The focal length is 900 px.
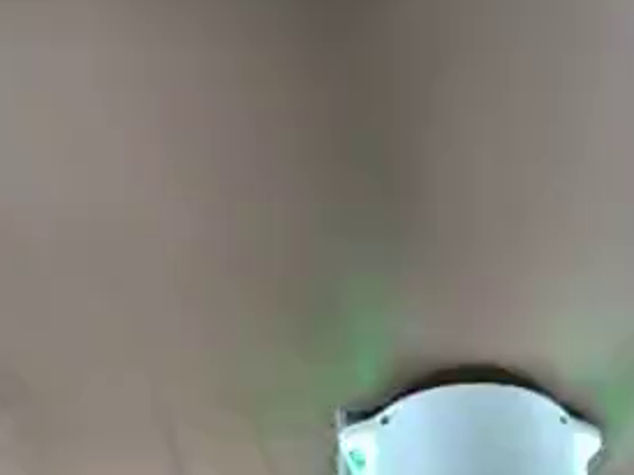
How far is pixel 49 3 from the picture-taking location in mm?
401

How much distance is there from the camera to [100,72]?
0.430 metres

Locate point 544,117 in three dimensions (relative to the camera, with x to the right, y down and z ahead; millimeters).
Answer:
(112, -59, 447)

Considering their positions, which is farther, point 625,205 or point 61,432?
point 61,432

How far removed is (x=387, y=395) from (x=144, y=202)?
0.800ft

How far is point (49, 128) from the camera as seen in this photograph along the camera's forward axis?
458 millimetres

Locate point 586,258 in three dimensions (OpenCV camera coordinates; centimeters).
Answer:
(15.6, 1.2, 52.7)

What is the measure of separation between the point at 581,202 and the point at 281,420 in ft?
0.966

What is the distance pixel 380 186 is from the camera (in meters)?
0.487

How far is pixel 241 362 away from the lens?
0.616m

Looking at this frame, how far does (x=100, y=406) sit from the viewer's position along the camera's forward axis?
2.187 ft

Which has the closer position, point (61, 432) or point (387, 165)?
point (387, 165)

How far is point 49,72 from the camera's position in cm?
43.1

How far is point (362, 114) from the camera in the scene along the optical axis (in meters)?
0.449

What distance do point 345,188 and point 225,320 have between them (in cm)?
14.5

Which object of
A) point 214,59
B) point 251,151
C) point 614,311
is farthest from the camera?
point 614,311

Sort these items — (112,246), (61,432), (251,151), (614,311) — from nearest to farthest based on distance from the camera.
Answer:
(251,151), (112,246), (614,311), (61,432)

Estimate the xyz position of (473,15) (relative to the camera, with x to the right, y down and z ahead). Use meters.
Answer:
(0.069, -0.099, 0.404)

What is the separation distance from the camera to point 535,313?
1.864 ft

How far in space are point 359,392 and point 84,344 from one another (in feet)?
0.645

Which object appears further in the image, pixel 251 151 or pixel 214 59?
pixel 251 151

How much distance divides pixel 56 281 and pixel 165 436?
0.651ft
